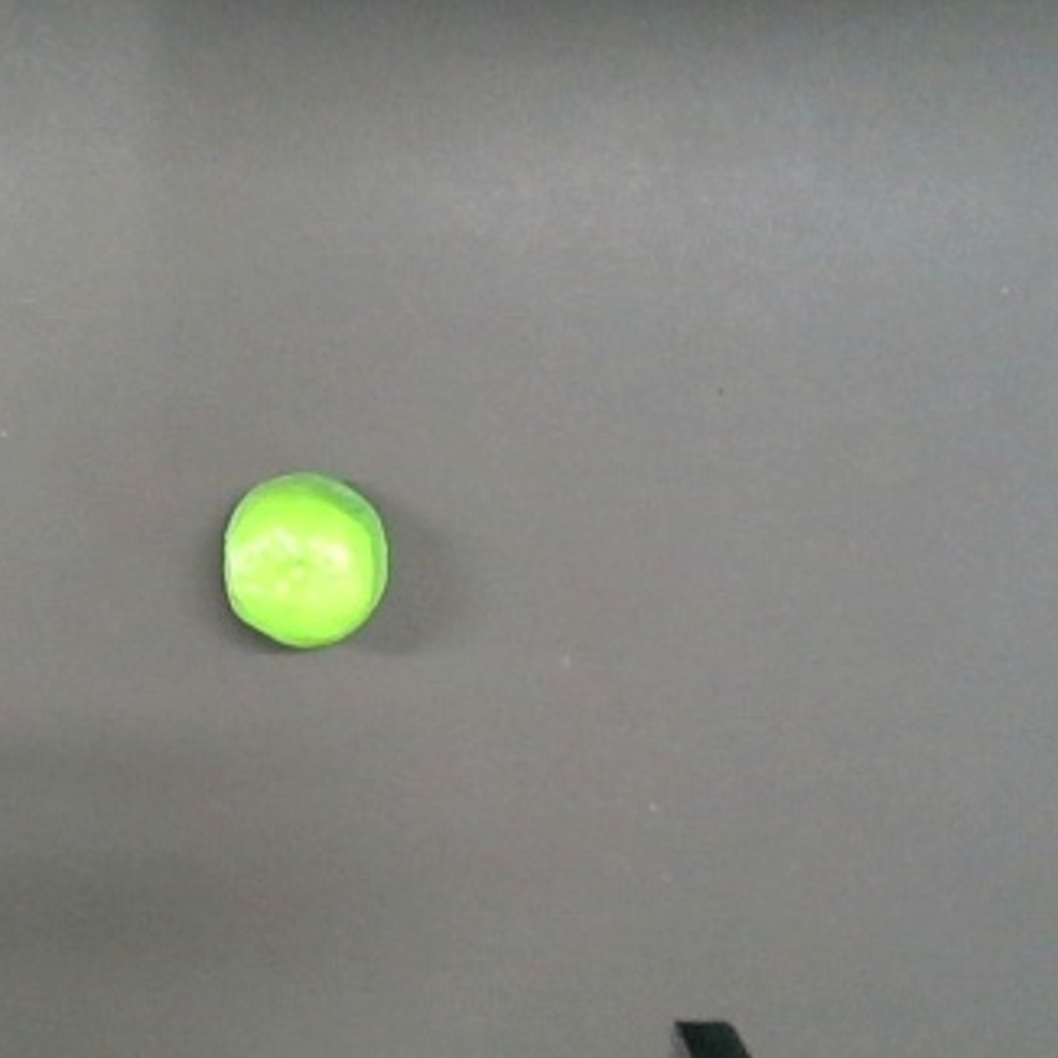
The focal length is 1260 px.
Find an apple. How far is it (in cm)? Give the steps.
Location: (304, 564)
Edge pixels: (306, 473), (306, 649)
Apparent size = 649 - 473 = 176 px
Real size: about 7.8 cm
Depth = focal length * real size / apparent size = 1260 * 7.8 / 176 = 55.8 cm
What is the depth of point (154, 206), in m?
0.579
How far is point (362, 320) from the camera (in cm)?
58.5
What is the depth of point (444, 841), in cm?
63.1
